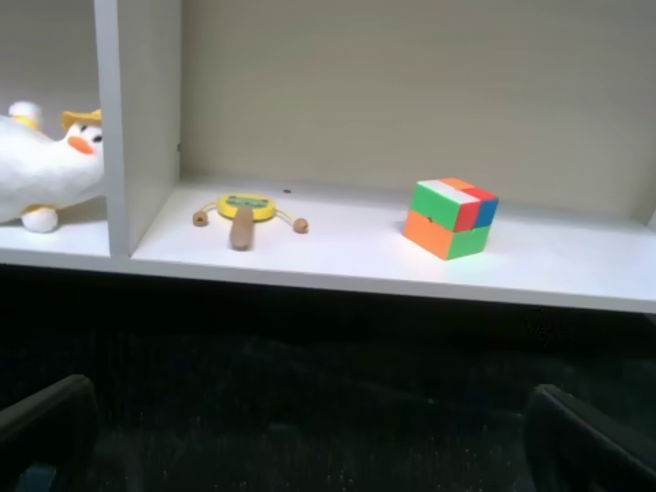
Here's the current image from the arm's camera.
(1) How far does the surface at (41, 25) lie from the point of view of this shot? Measure in cm. Round it.
Solution: 36 cm.
(2) Pick the farther one: the surface at (529, 59) or the surface at (156, 360).
Solution: The surface at (529, 59).
(3) How much greater is the camera distance to the surface at (438, 127) than to the surface at (189, 364)? Measure in cm. Round it.
Solution: 12 cm.
